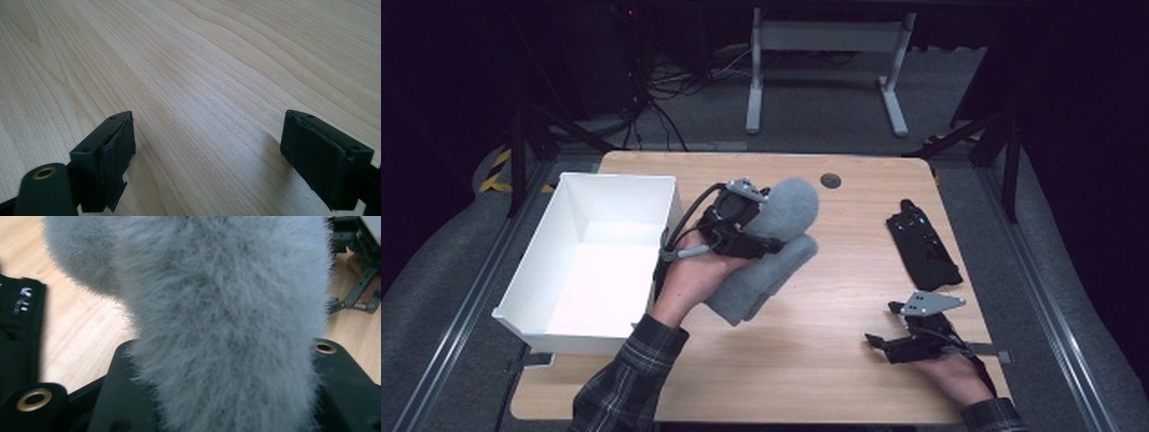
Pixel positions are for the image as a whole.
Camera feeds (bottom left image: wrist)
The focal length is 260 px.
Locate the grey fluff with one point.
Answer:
(214,288)

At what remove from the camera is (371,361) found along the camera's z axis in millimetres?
316

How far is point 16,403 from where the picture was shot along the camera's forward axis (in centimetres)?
6.4

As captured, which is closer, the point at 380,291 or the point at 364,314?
the point at 380,291

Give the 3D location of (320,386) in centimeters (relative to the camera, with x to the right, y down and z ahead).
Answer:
(3.3, 1.6, 6.6)

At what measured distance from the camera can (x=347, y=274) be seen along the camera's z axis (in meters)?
0.37

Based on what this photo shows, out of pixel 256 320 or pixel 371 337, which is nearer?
pixel 256 320

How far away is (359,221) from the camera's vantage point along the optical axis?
272mm

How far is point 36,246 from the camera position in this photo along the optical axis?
315 mm

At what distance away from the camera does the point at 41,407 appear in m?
0.06

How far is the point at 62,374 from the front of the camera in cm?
26.1

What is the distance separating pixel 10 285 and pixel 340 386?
0.31 m

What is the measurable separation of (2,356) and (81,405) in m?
0.22

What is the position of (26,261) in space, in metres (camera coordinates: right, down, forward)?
(-0.192, -0.073, 0.304)

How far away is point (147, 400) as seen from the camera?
63mm

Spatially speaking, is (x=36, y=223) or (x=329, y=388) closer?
(x=329, y=388)
